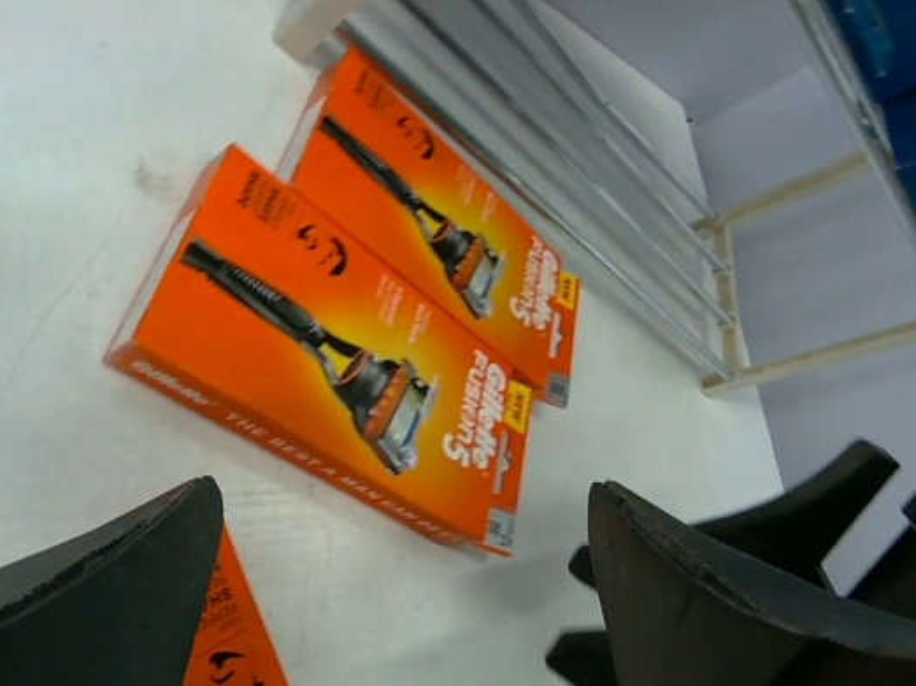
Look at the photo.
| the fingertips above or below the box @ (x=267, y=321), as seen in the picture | below |
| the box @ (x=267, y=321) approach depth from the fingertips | 10.7 centimeters |
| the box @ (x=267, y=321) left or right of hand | left |
